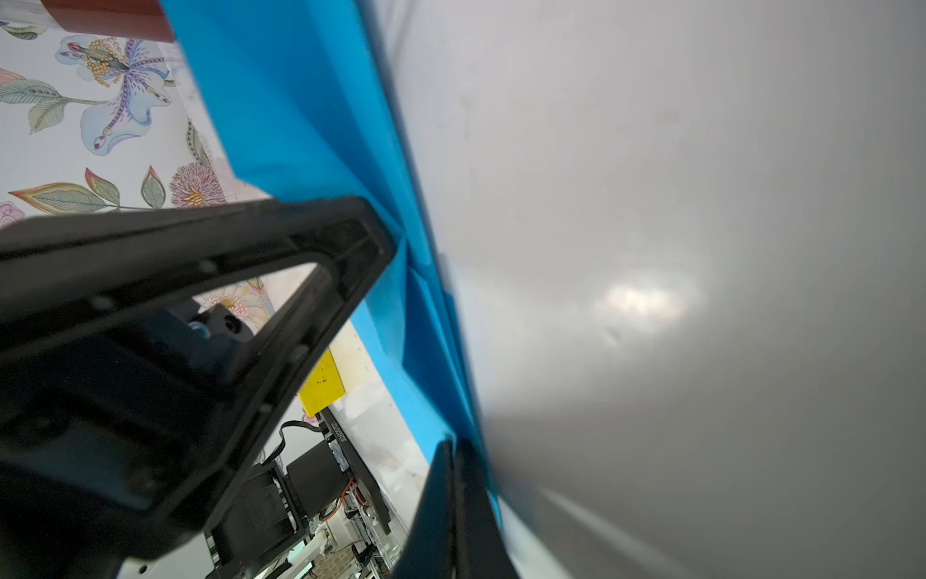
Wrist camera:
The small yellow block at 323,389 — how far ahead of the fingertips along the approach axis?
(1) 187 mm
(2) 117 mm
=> (2) 117 mm
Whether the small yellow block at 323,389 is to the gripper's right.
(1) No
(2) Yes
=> (1) No
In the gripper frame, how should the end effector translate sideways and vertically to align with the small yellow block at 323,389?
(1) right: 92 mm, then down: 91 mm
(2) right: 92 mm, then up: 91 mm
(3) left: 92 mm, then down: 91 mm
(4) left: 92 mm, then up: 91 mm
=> (3) left: 92 mm, then down: 91 mm
